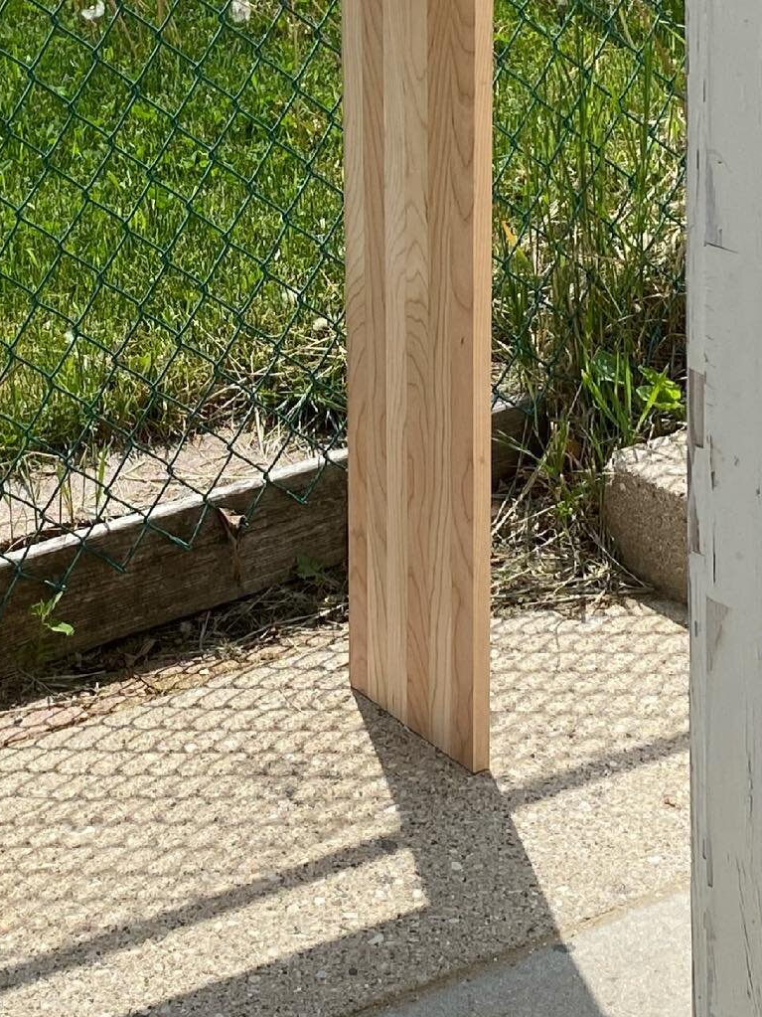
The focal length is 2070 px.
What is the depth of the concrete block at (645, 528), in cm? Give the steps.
Endpoints: (682, 430), (681, 605)
Actual size ≈ 28.7 cm
Apparent size = √((682 − 681)² + (605 − 430)²) = 175 px
Distance from the camera = focal length × actual size / apparent size = 2070 × 28.7 / 175 = 339.5 cm
